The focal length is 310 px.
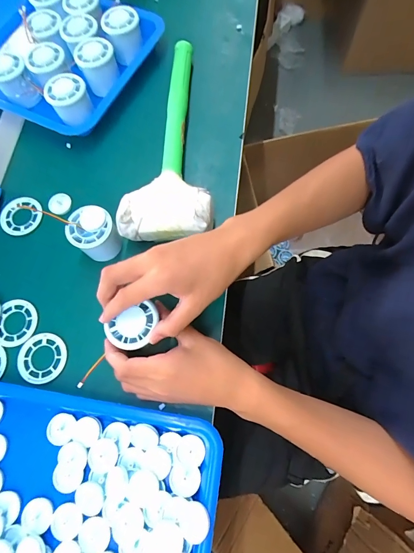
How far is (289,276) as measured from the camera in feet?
1.888

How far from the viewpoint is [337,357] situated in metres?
0.436

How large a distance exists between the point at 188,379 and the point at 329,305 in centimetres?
26.5

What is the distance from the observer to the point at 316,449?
32.6 cm

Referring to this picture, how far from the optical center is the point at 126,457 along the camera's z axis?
1.071 ft

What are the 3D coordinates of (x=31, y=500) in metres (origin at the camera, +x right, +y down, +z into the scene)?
(-0.182, 0.232, 0.321)

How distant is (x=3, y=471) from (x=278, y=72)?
1668mm

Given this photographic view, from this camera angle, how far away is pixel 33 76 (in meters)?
0.461

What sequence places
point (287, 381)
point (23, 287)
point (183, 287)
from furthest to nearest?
point (287, 381)
point (23, 287)
point (183, 287)

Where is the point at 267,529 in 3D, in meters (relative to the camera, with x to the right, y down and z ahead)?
(0.127, 0.527, 0.645)

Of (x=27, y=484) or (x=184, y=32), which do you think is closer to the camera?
(x=27, y=484)

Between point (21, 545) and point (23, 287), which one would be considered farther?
point (23, 287)

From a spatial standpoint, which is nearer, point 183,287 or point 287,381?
point 183,287

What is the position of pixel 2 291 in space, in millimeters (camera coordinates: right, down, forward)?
(-262, 19, 397)

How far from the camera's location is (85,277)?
0.410m

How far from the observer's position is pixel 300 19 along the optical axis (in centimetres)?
144.7

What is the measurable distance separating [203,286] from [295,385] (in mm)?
291

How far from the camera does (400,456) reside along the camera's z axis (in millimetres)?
311

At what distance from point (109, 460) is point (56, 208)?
32.5 cm

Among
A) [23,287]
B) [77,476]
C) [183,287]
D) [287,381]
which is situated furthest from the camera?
[287,381]

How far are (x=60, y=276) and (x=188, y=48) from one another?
0.398 m

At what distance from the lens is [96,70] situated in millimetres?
454

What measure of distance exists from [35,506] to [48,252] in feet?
0.943
